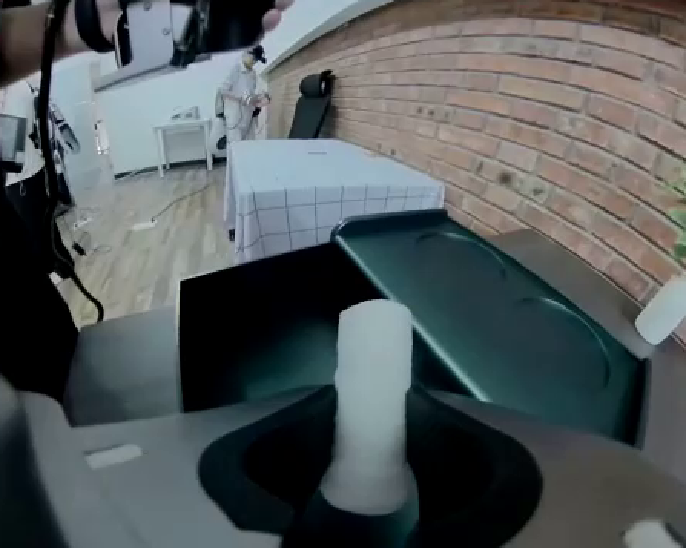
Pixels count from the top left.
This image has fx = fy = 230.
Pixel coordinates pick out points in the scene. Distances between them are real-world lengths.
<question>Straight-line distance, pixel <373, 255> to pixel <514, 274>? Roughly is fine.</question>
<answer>5in.</answer>
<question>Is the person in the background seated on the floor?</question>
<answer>No</answer>
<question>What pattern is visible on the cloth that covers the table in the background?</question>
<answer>The cloth has a pattern of dark grid lines on a white ground.</answer>
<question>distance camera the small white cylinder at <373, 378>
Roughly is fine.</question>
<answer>4in.</answer>
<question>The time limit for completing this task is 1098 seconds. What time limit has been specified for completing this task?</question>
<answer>1098 seconds</answer>
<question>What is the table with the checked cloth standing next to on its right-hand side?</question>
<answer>A brick wall</answer>
